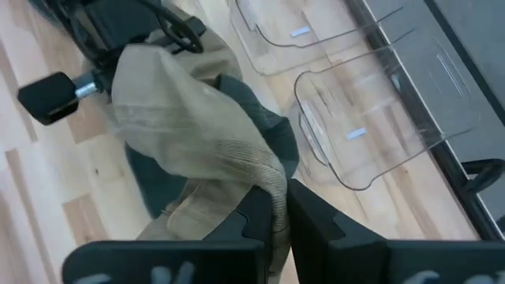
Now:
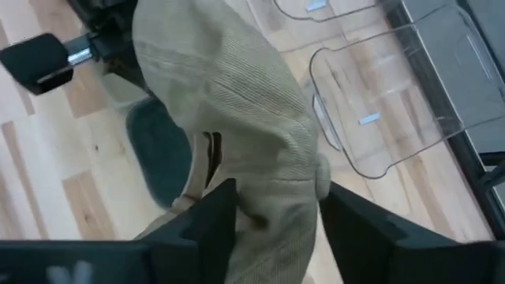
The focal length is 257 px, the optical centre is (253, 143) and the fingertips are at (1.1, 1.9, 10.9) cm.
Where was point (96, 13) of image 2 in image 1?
[101, 53]
